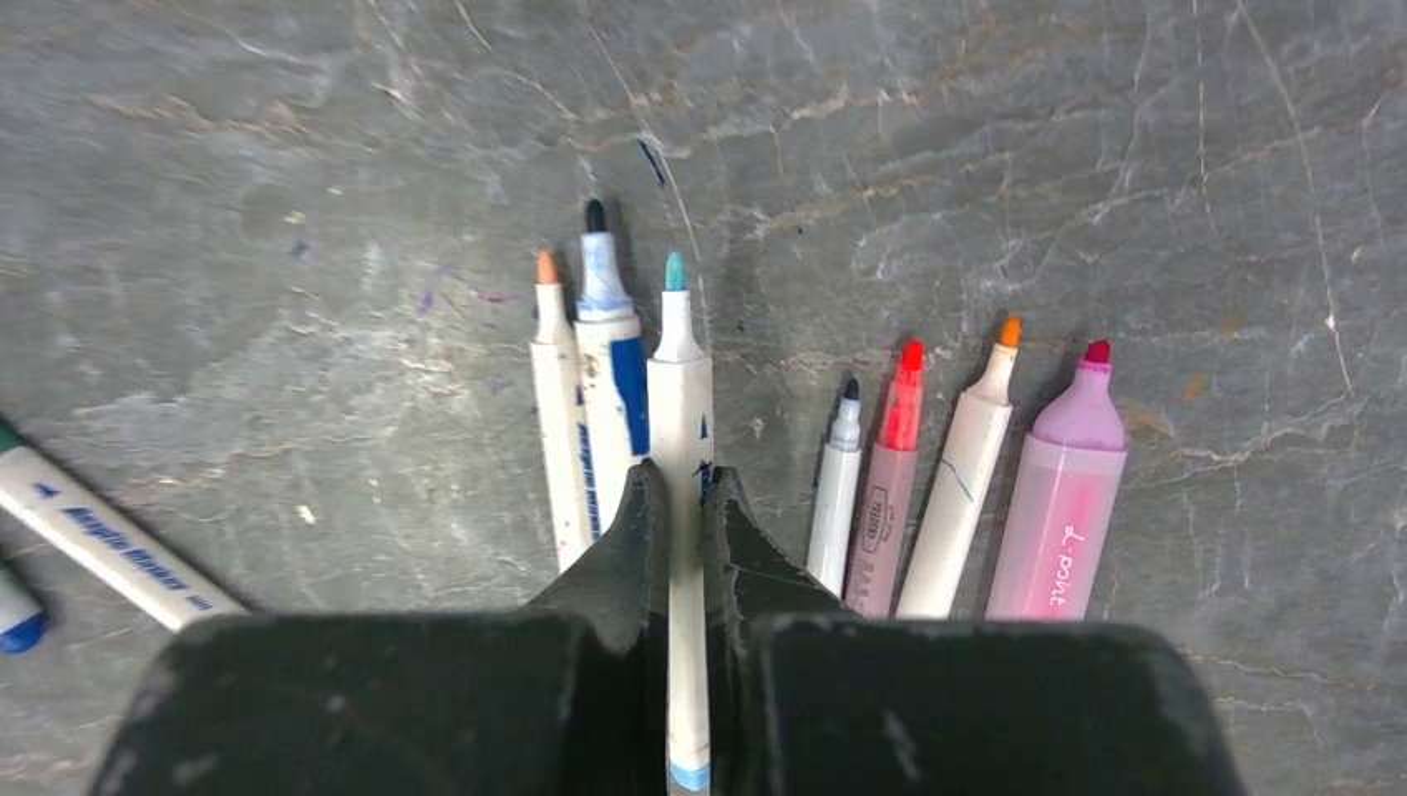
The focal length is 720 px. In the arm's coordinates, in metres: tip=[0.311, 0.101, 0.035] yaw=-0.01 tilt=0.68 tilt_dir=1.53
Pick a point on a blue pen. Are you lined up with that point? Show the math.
Blue pen: at (608, 322)
Going straight down, the gripper lands at: (690, 441)
Error right in the picture ≈ -0.018 m
Error up in the picture ≈ 0.031 m
Picture right, in the arm's axes = (cos(yaw), sin(yaw)) = (cos(-0.01), sin(-0.01)) = (1.000, -0.010)
Picture up, in the arm's axes = (-sin(yaw), cos(yaw)) = (0.010, 1.000)
Move = error right * picture right + error up * picture up = -0.018 * (1.000, -0.010) + 0.031 * (0.010, 1.000) = (-0.018, 0.031) m
Goal = tip + move = (0.311, 0.101) + (-0.018, 0.031) = (0.293, 0.132) m
Length of the move = sqrt((-0.018)^2 + 0.031^2) = 0.036 m
Lined up (within 0.02 m)? 0.036 >= 0.02, so no
